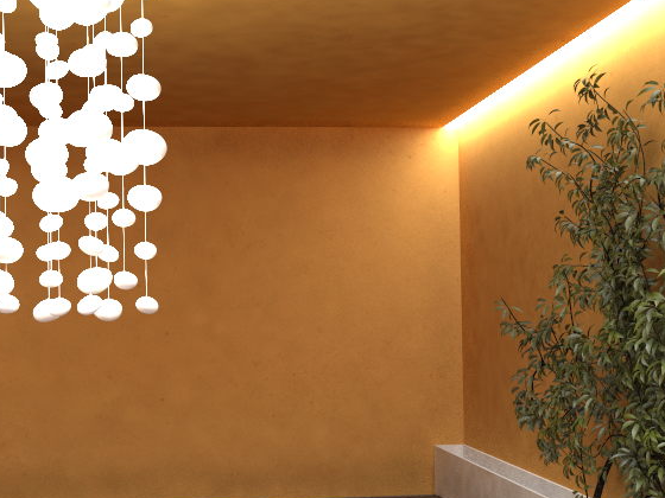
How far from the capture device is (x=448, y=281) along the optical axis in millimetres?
8679

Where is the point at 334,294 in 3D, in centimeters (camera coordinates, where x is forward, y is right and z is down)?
(852, 1, 37)

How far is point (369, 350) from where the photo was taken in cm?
854

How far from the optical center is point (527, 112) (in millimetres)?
7143

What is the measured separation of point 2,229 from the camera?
11.8 feet

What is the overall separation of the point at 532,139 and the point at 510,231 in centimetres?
75

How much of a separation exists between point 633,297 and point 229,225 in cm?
412

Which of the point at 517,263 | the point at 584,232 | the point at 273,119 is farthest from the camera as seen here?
the point at 273,119

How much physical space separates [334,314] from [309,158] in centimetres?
128

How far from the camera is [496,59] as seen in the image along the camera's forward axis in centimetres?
647

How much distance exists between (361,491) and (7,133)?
5.80 m

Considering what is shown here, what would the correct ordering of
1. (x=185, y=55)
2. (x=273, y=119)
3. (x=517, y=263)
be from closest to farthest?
(x=185, y=55) → (x=517, y=263) → (x=273, y=119)

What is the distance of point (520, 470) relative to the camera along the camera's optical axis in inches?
284

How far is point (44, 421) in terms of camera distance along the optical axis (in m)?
8.09

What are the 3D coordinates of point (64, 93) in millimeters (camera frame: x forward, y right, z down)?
(7041, -1802, -1051)

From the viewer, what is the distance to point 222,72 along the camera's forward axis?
21.6 feet

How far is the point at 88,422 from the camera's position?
8143mm

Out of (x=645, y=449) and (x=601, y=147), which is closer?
(x=645, y=449)

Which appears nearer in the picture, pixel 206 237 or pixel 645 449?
pixel 645 449

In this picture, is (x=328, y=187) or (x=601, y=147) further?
(x=328, y=187)

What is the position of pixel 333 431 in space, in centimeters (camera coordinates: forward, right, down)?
(845, 0, 147)

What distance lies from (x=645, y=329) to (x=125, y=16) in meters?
2.91

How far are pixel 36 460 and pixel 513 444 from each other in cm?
365
